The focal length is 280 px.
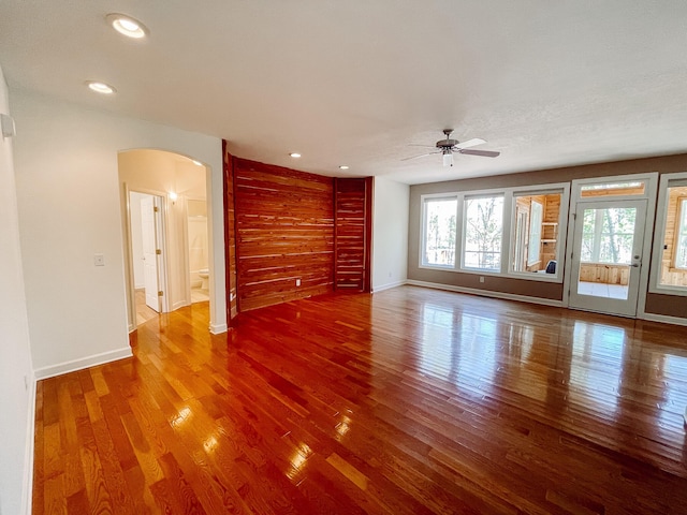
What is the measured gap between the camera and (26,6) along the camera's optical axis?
4.88 ft

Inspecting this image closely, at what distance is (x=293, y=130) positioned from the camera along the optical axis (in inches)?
131

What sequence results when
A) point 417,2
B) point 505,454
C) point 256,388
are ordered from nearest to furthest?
point 417,2
point 505,454
point 256,388

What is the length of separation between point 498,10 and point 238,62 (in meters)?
1.63

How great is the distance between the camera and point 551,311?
498 centimetres

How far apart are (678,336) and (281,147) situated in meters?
6.04

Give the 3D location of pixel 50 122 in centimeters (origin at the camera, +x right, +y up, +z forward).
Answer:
(-262, 120, 253)

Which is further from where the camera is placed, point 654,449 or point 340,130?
point 340,130

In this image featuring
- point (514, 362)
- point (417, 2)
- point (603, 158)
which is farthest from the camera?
point (603, 158)

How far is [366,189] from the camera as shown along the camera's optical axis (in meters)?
6.28

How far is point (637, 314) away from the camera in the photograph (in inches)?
181

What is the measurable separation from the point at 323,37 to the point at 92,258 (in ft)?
9.64

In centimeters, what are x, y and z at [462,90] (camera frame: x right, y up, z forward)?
(99, 139, 236)

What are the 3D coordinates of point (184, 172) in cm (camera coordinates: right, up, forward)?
(-272, 146, 484)

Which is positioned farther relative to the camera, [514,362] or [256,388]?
[514,362]

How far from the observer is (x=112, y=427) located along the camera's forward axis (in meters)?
2.00

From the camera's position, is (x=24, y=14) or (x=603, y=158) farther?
(x=603, y=158)

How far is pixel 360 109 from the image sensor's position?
8.98 feet

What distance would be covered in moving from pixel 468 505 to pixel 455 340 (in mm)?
2326

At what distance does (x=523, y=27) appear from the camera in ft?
5.30

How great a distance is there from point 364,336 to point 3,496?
3091mm

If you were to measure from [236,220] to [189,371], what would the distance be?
250cm

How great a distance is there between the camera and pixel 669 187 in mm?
4316
